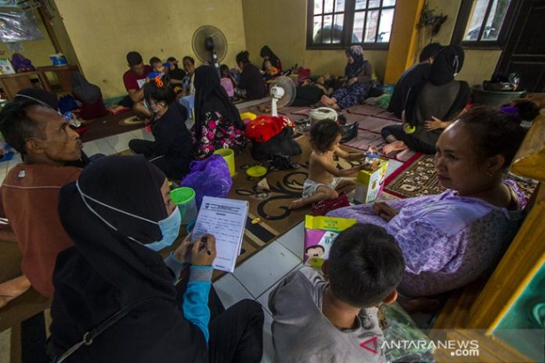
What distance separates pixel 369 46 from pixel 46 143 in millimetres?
5327

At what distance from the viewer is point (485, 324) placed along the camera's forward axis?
2.39 ft

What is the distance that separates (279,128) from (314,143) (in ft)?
2.88

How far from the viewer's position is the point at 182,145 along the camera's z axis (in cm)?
243

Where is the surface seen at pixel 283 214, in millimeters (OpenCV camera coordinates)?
(94, 275, 1987)

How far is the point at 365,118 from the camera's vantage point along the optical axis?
3.90 metres

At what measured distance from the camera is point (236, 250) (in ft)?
4.06

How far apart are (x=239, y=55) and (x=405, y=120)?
528cm

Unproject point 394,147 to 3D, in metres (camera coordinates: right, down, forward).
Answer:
(1.42, -0.40, 2.80)

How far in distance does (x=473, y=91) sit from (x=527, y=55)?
2.62 ft

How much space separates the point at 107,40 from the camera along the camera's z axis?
16.4 ft

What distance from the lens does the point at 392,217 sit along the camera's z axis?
135cm

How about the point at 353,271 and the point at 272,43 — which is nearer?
the point at 353,271

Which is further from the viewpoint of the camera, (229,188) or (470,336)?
(229,188)

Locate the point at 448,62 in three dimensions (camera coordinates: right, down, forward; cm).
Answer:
(177, -120, 242)

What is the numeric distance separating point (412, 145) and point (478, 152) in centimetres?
209

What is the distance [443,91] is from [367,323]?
2.65 meters

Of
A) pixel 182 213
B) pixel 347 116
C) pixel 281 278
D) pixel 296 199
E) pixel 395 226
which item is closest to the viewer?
pixel 395 226

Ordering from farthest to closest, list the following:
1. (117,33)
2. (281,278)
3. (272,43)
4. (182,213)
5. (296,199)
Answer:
(272,43)
(117,33)
(296,199)
(182,213)
(281,278)

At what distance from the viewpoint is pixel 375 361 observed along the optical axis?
0.74 metres

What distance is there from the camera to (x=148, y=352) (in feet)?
2.05

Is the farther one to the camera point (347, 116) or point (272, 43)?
point (272, 43)

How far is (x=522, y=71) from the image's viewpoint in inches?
137
